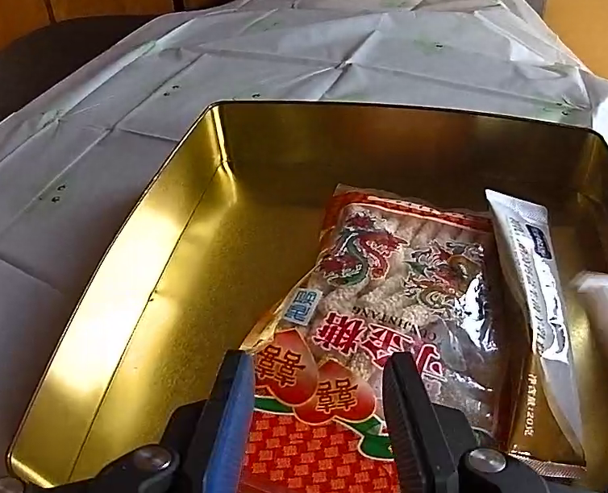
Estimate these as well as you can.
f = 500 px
Does the gap between the lens and the spot at pixel <42, 35> exceed 0.93 m?
Answer: No
Estimate how far from the lens the spot at pixel <368, 387> is. In metres, please. Round it.
Answer: 0.21 m
How far back from the lens is the spot at pixel <255, 486>, in metres? Round it.
Answer: 0.18 m
Say which is more distant from the camera: the spot at pixel <304, 408> or the spot at pixel <483, 154>.
Answer: The spot at pixel <483, 154>
how far away is the spot at pixel <585, 396> from the camera in this shot
In metres, please. Round it.
Answer: 0.21 m
Compute the depth of the spot at pixel <39, 58> in camera coordinates. In metres, please. Round it.
Answer: 0.60 m
